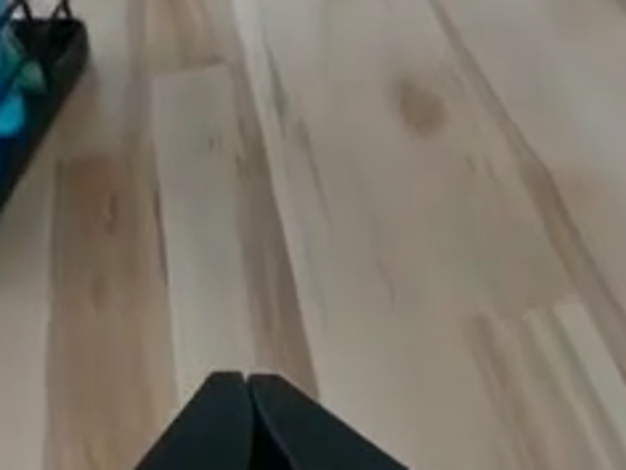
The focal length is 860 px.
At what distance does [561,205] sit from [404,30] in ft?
0.41

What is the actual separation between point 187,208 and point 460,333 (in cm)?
11.4

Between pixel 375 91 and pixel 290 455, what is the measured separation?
0.993 ft

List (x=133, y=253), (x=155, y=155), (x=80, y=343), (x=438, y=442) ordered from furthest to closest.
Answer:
1. (x=155, y=155)
2. (x=133, y=253)
3. (x=80, y=343)
4. (x=438, y=442)

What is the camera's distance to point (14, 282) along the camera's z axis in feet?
1.00

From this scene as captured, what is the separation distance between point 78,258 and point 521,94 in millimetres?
187

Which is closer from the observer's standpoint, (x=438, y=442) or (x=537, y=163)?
(x=438, y=442)

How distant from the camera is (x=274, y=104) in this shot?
0.37 m

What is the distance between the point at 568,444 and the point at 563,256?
7.3 centimetres

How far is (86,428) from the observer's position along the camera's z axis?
25.9 cm

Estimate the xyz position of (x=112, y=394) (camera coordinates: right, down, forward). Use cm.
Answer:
(-6.4, 5.1, 26.8)

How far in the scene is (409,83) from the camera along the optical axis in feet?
1.23

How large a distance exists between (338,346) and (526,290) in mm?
63

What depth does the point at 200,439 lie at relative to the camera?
0.08 metres

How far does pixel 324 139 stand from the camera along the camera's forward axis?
1.155 feet

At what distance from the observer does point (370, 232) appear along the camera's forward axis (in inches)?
12.35

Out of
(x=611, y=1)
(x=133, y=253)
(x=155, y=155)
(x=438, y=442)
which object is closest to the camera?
(x=438, y=442)

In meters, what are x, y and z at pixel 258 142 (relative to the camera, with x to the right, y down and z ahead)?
(-0.023, -0.038, 0.355)

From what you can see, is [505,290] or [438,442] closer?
[438,442]

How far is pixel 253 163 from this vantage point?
1.135ft

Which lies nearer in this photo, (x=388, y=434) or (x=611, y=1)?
(x=388, y=434)

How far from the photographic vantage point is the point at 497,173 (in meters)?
0.33

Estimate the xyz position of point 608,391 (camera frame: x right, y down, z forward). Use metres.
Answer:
(0.083, 0.045, 0.261)
